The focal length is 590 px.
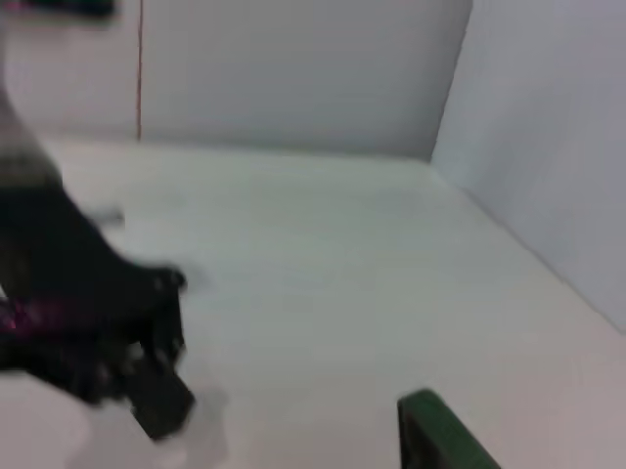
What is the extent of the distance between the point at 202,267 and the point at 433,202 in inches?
11.81

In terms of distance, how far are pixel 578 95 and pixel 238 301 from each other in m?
0.33

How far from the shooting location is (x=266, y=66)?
0.66 m

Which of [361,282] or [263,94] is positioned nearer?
[361,282]

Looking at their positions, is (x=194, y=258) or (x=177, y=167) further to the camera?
(x=177, y=167)

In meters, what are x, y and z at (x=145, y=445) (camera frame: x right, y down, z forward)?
(-0.092, 0.111, 0.316)

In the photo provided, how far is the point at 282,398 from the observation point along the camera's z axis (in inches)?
14.29

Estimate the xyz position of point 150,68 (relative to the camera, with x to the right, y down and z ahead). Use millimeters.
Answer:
(-177, -175, 623)

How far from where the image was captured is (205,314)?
16.28 inches

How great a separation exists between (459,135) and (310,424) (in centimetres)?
44.0

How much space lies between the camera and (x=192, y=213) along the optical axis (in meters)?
0.53

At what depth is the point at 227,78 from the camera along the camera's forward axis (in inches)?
25.80

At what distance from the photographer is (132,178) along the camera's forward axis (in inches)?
21.80

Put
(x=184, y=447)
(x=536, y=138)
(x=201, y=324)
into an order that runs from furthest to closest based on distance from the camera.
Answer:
(x=536, y=138)
(x=201, y=324)
(x=184, y=447)

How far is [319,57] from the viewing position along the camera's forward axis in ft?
2.21

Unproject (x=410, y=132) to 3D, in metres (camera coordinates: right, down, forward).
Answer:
(0.118, -0.135, 0.772)

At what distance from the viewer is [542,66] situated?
1.811 ft

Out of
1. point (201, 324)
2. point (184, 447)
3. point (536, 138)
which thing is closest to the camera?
point (184, 447)

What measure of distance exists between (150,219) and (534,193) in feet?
1.16

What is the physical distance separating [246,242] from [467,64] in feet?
1.14

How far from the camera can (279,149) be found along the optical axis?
717 millimetres

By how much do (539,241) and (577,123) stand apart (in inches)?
4.63

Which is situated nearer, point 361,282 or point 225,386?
point 225,386
